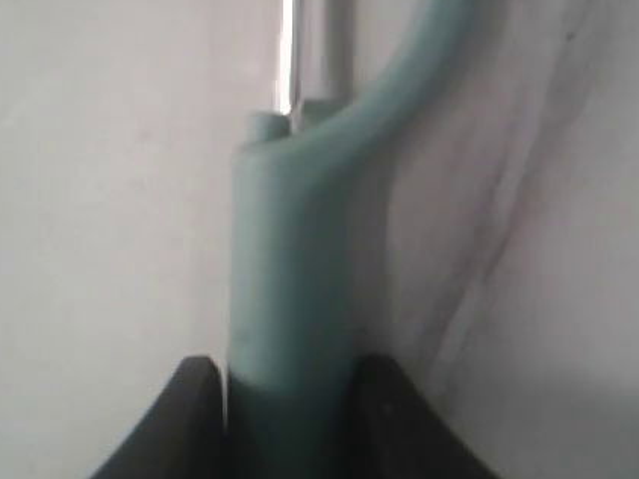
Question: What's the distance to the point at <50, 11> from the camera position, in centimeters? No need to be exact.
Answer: 12 cm

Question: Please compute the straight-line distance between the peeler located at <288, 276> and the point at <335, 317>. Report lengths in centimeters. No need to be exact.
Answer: 1 cm

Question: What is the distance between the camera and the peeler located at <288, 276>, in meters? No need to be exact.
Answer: 0.11 m

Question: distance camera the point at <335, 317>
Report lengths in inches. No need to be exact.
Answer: 4 in

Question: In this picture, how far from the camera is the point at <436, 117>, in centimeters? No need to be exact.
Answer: 12 cm

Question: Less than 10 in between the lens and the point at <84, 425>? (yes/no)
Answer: yes

